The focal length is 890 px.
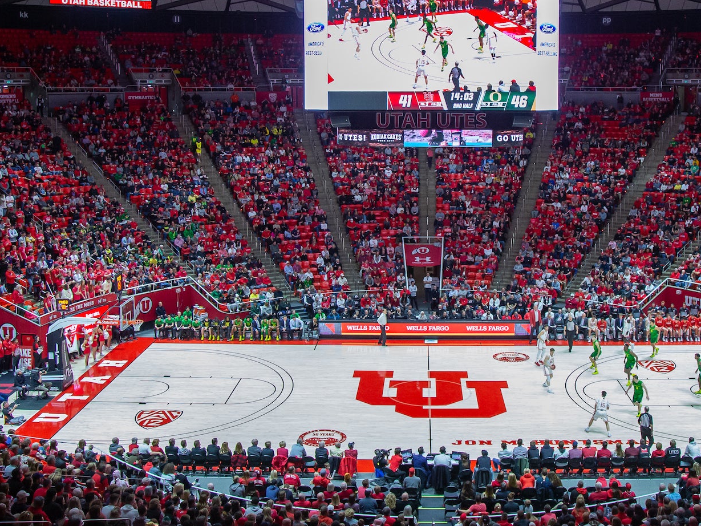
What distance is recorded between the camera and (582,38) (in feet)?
162

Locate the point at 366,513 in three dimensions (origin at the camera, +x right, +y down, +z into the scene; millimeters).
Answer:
(298, 4413, 15835)

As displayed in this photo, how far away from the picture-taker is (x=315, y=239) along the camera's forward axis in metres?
38.3

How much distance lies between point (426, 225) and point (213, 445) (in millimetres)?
21257

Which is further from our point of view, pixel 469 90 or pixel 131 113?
pixel 131 113

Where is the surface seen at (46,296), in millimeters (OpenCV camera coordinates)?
(-10113, 1093, 30331)

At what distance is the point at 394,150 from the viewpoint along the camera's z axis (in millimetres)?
43265

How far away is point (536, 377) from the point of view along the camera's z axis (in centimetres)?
2763

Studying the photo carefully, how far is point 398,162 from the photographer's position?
1673 inches

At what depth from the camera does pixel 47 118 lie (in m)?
43.4

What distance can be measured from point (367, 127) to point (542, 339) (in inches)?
353

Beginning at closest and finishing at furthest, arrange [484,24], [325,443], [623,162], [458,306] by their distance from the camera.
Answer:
[325,443] → [484,24] → [458,306] → [623,162]

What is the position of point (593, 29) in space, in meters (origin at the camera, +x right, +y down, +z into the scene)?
(13.76, -13.18, 49.02)

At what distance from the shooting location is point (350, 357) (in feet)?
98.9

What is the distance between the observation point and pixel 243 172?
41.8 m

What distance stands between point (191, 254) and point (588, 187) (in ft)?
59.5

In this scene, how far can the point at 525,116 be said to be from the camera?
28905 mm

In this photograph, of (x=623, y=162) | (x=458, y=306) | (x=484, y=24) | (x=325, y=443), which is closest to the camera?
(x=325, y=443)

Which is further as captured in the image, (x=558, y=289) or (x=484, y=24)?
(x=558, y=289)

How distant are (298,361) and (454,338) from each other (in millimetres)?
6424

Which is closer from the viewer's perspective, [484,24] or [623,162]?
[484,24]

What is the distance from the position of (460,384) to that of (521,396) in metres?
2.05

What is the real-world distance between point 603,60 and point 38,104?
30.0m
